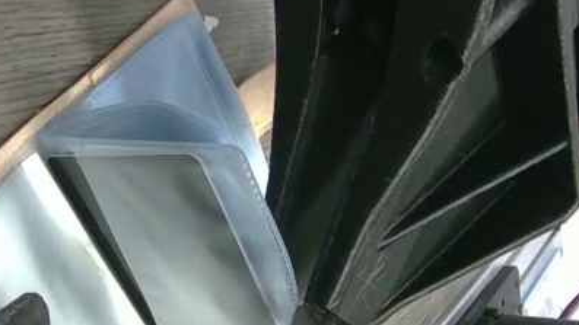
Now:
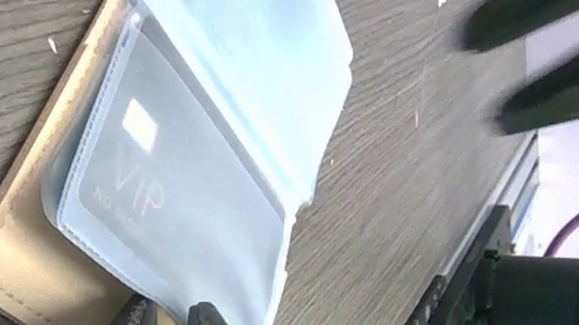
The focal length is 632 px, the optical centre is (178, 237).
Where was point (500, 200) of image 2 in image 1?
[511, 261]
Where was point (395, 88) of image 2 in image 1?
hidden
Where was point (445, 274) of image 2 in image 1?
out of view
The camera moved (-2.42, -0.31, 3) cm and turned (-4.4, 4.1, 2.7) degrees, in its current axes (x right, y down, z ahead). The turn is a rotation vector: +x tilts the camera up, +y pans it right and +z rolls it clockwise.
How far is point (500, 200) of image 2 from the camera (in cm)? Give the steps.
In image 1: (511, 261)
Lens distortion: small
Without the rotation = (511, 261) rotated by (4.4, -4.1, -2.7) degrees = (455, 198)
Parallax in x = 455 - 500 = -45 px
Pixels from centre = 455 - 178 = 277 px
Depth = (focal length × move right - pixels from centre × move ahead) / parallax = (632 × (-2.42) - 277 × 3) / (-45) = (-1529.44 - 831) / (-45) = -2360.44 / (-45) = 52.5 cm
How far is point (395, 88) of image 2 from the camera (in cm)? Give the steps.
In image 1: hidden, so can't triangulate
Depth ≈ 30.4 cm
